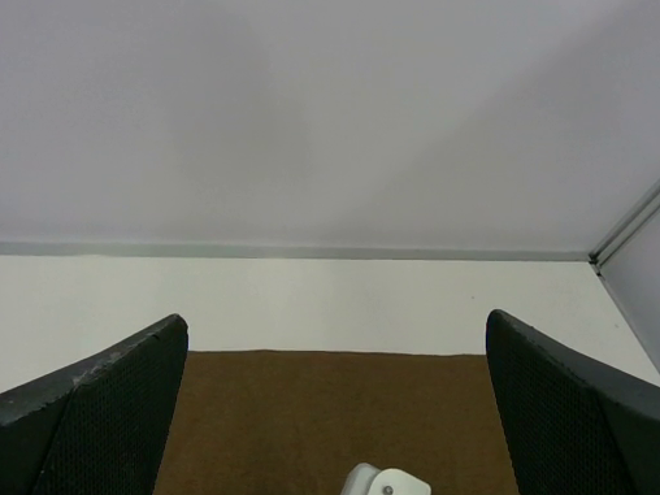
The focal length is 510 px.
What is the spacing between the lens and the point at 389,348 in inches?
28.15

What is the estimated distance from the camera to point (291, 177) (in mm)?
698

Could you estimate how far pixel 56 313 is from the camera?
63.1cm

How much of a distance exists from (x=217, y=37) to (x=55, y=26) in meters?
0.152

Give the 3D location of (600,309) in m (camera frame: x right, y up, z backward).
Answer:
(0.476, -0.109, -0.879)

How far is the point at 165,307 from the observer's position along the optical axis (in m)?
0.673

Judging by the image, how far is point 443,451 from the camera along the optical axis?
629 millimetres

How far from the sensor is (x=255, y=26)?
526mm

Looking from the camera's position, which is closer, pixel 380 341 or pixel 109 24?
pixel 109 24

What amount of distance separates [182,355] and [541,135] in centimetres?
70.4

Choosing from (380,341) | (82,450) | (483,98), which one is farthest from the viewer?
(380,341)

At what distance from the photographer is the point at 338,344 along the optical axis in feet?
2.295

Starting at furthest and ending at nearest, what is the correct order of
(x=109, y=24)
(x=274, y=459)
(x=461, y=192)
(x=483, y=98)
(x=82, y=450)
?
1. (x=461, y=192)
2. (x=483, y=98)
3. (x=274, y=459)
4. (x=109, y=24)
5. (x=82, y=450)

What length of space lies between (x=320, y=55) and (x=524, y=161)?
0.372 metres

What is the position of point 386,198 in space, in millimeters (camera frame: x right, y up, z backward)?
(85, 74, -766)

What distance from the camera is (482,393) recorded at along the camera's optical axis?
70.2cm

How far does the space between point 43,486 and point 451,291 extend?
779mm

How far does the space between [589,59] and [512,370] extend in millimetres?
646

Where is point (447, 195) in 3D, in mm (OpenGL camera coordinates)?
(183, 80, -790)

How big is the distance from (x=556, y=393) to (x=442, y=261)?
77.4 centimetres

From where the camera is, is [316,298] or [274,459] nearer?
[274,459]

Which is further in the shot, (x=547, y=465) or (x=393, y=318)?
(x=393, y=318)

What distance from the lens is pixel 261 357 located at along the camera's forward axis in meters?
0.653
